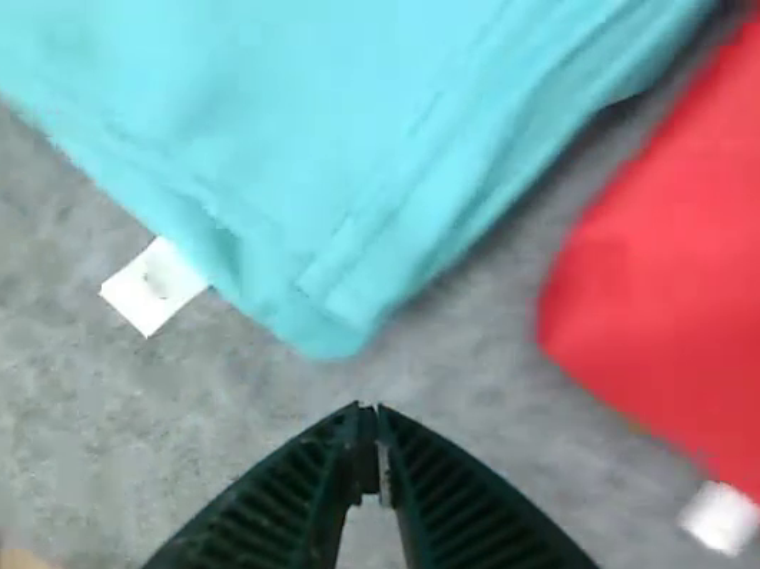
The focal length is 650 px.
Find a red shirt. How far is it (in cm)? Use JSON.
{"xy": [737, 316], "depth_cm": 13.8}
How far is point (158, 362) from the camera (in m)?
0.18
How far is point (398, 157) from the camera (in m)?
0.13
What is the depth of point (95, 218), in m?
0.16
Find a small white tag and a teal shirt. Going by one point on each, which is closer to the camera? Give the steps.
Small white tag: pixel (152, 286), depth ≈ 16.8 cm
Teal shirt: pixel (324, 129), depth ≈ 13.8 cm
Depths: 13.8 < 16.8
Answer: teal shirt
